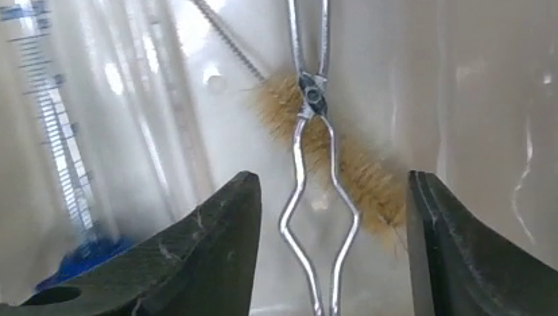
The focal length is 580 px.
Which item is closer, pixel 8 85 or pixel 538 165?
pixel 538 165

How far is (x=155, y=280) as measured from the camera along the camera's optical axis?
0.278ft

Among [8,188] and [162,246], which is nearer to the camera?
[162,246]

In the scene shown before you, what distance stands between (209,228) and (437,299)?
0.145 feet

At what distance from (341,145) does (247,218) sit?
0.396ft

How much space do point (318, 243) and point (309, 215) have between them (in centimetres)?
1.5

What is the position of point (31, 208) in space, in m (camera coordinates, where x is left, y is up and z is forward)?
(0.100, -0.020, 0.260)

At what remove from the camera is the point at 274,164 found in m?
0.262

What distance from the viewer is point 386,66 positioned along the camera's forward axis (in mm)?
246

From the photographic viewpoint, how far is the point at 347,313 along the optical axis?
28.9 centimetres

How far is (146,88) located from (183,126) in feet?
0.073

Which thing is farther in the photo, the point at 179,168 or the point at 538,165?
the point at 179,168

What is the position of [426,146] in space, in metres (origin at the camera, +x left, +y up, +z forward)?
(-0.068, 0.005, 0.263)

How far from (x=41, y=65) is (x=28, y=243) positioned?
0.076m

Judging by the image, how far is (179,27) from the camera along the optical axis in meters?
0.244

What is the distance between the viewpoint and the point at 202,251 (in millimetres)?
101

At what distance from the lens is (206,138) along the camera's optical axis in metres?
0.262

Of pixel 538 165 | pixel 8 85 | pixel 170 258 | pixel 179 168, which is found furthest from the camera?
pixel 179 168

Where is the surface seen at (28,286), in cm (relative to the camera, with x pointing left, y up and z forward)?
(10.2, -5.3, 26.4)

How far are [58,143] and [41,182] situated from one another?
0.021 metres

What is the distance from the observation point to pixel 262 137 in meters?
0.258

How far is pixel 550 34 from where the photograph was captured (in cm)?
12.4

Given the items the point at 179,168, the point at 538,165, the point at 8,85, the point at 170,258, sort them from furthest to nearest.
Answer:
1. the point at 179,168
2. the point at 8,85
3. the point at 538,165
4. the point at 170,258
